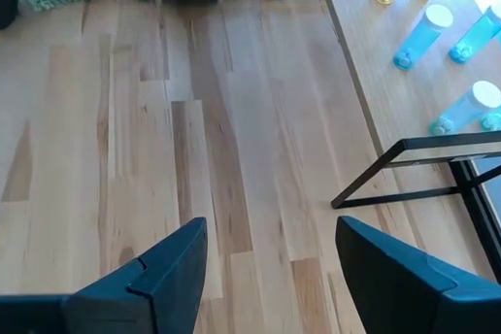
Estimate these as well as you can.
### How far do the fingertips need to slide left or right to match up with the pale-blue bottle near (485, 24)? Tell me briefly.
22.7 centimetres to the right, roughly.

### how much left or right till im lined up with the white cap near (438, 18)
Tell me briefly.
16.4 centimetres to the right, approximately.

### I'd like to know the vertical offset, gripper frame, from my fingers' line to the white cap near (438, 18). Tell me briefly.
A correction of 8.9 centimetres up.

